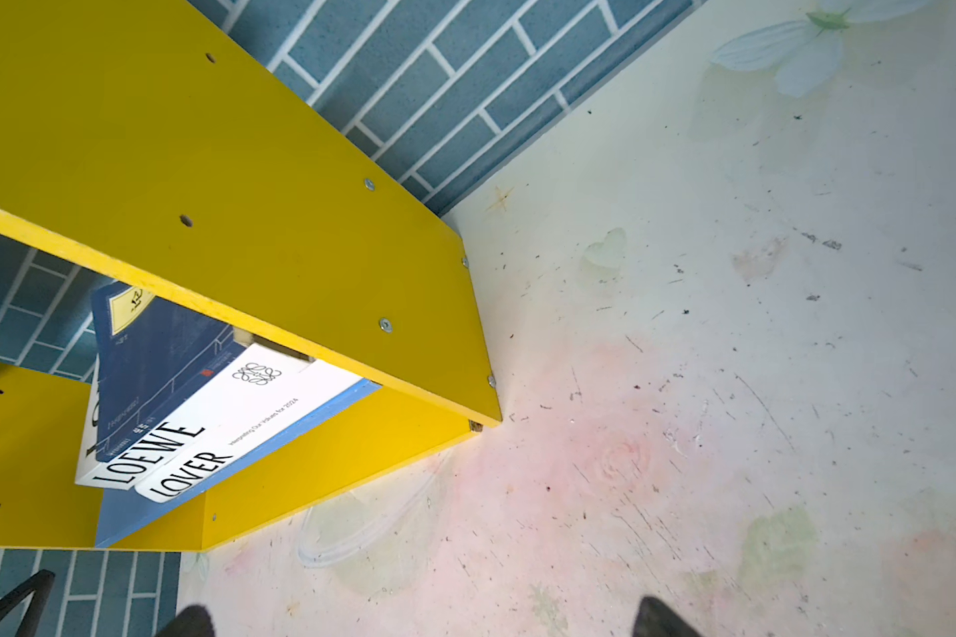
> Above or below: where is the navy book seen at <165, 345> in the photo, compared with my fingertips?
Above.
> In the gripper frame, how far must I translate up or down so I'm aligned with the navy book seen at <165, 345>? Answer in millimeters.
Down: 33 mm.
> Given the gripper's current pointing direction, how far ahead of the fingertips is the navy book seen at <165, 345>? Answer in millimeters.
About 208 mm.
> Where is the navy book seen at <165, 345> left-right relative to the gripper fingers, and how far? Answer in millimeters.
Left: 159 mm.
